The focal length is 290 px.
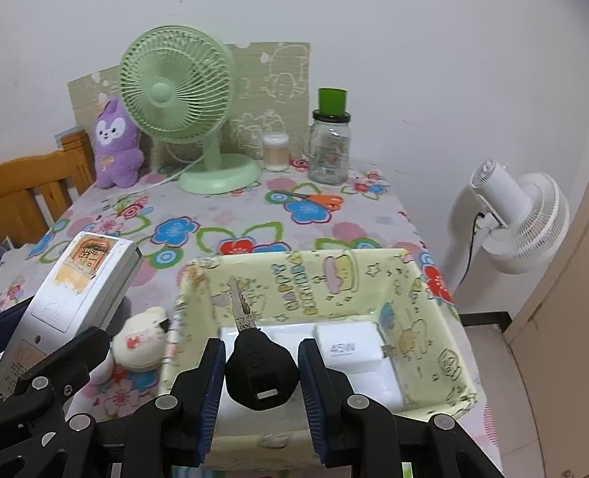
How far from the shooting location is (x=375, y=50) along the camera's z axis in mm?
521

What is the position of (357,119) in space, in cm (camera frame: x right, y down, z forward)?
(15.1, -28.0, 62.3)

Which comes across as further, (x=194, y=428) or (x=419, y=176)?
(x=419, y=176)

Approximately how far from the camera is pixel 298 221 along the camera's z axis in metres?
0.453

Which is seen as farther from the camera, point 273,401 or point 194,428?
point 273,401

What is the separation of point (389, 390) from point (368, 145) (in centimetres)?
57.1

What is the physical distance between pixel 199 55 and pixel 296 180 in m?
0.309

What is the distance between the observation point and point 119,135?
0.520 metres

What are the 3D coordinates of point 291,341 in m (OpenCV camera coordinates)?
(-0.002, 0.099, 0.267)

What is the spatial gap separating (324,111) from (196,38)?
257mm

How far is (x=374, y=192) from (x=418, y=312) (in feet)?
1.212

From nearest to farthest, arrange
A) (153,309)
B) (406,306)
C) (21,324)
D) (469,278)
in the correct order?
1. (21,324)
2. (406,306)
3. (153,309)
4. (469,278)

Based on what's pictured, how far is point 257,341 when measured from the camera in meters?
0.119

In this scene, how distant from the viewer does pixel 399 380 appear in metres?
0.228

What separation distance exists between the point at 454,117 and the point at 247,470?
0.790 metres

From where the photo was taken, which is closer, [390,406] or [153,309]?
[390,406]

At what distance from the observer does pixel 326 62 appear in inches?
21.43

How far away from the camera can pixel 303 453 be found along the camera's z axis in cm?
11.8

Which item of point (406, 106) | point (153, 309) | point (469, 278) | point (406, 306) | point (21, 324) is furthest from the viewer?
point (469, 278)

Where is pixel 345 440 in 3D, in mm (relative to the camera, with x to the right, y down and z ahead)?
(15, 53, 63)

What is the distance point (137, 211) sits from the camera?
0.481 metres

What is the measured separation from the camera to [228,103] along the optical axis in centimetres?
40.9

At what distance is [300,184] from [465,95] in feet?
1.625
